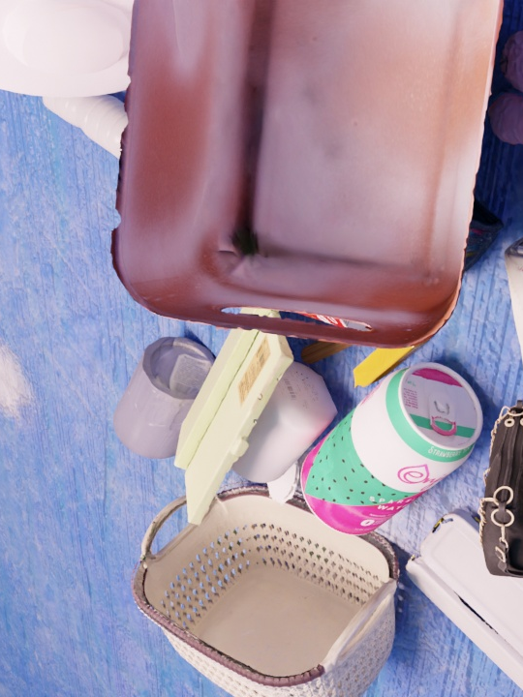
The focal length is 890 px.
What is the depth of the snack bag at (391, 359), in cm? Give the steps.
Edge pixels: (363, 387), (418, 344)
Physical size ~ 5.7 cm
Size in the image = sqrt((418 - 363)**2 + (387 - 344)**2) = 70 px
Distance = focal length * physical size / size in the image = 890 * 5.7 / 70 = 72.5 cm
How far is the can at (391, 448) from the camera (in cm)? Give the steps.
Edge pixels: (319, 518), (467, 381)
Physical size ~ 16.3 cm
Size in the image = sqrt((467 - 319)**2 + (518 - 381)**2) = 202 px
Distance = focal length * physical size / size in the image = 890 * 16.3 / 202 = 71.8 cm
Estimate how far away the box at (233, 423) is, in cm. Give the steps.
Edge pixels: (285, 337), (188, 522)
Physical size ~ 17.9 cm
Size in the image = sqrt((285 - 188)**2 + (522 - 337)**2) = 209 px
Distance = focal length * physical size / size in the image = 890 * 17.9 / 209 = 76.2 cm
